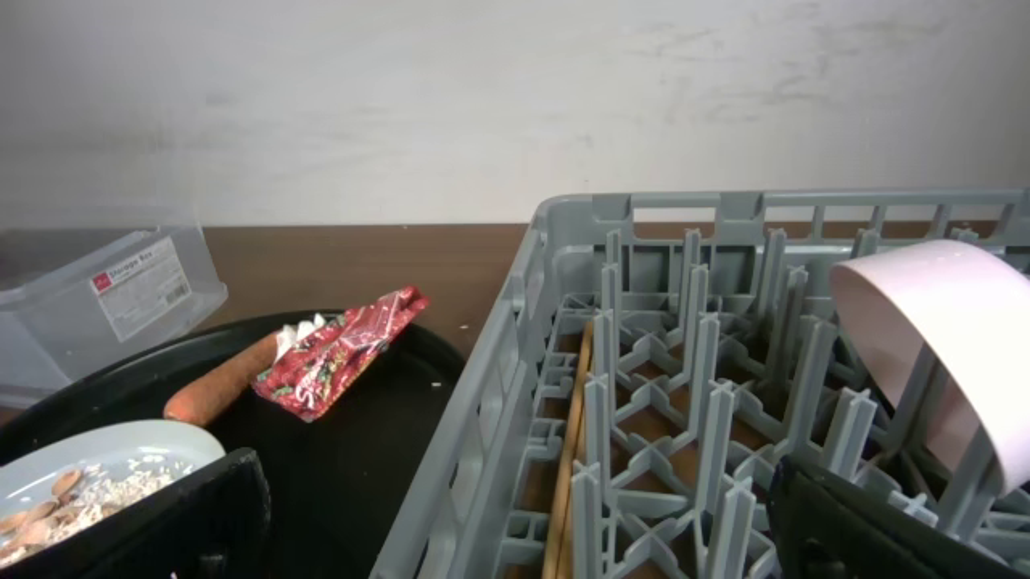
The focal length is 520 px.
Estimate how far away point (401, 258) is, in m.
0.59
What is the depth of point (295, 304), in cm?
52.3
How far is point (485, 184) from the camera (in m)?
0.63
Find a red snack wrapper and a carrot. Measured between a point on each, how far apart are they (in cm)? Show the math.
Red snack wrapper: at (309, 377), depth ≈ 36.9 cm
Carrot: at (205, 396), depth ≈ 36.2 cm
Difference in the image plane ≈ 7.2 cm
Depth difference = 36.9 - 36.2 = 0.7 cm
Straight-line distance = √(difference in the image plane² + depth difference²) = √(7.2² + 0.7²) = 7.2 cm
